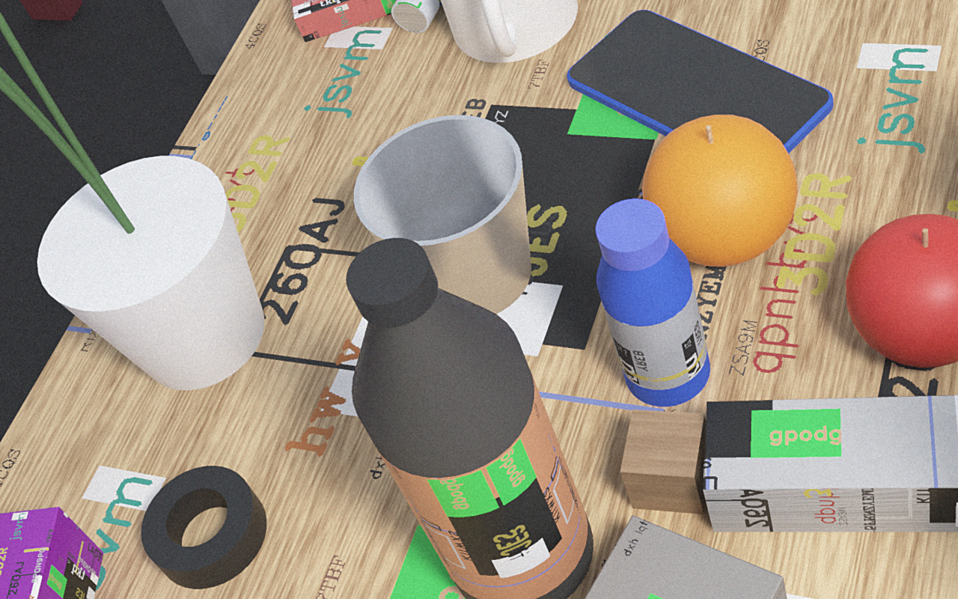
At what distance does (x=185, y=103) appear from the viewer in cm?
228.7

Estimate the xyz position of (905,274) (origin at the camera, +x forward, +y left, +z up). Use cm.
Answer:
(60.2, -18.6, 1.1)

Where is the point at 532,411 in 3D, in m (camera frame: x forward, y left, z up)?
(0.531, -0.021, -0.043)

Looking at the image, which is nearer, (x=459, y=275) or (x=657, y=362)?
(x=657, y=362)

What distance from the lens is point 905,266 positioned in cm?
60.3

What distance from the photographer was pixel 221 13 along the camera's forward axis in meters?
2.25

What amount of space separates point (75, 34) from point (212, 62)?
0.36m

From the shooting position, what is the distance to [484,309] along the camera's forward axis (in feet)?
1.73

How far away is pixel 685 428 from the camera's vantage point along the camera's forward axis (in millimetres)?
616

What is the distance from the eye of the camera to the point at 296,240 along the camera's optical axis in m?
0.80

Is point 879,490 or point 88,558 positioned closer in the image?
point 879,490

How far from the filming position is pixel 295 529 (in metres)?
0.68

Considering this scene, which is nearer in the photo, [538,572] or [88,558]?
[538,572]

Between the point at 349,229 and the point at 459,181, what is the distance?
8.8cm

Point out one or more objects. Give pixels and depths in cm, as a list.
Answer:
- cube [665,461]: 60.8 cm
- cup [450,198]: 74.5 cm

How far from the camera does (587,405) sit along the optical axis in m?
0.68

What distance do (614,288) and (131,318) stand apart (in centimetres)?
24.2

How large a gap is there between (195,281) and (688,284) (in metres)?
0.24
